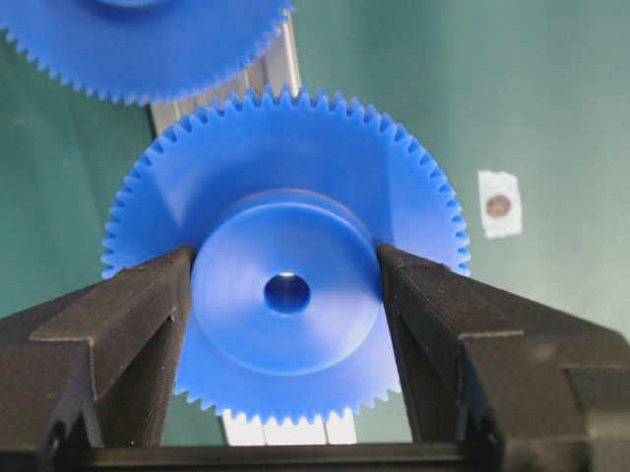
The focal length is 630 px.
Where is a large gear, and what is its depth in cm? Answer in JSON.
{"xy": [285, 187], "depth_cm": 15.8}
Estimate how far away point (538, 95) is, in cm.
27.4
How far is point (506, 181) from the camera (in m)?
0.288
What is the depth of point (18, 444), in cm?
7.9
